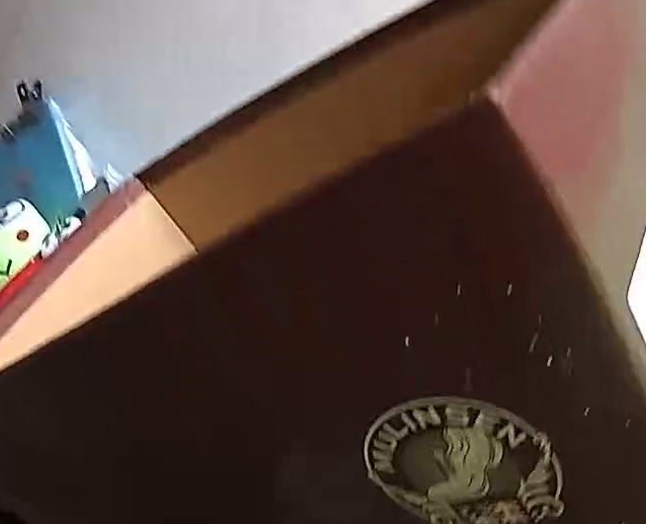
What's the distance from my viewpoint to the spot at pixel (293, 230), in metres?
0.135 metres
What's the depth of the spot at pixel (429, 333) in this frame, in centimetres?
13.6 centimetres
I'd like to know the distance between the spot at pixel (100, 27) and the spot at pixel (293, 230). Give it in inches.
35.0 inches
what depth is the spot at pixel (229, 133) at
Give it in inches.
15.8 inches
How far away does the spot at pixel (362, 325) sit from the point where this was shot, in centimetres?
14.1 centimetres
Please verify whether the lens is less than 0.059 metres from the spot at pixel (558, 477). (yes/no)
no
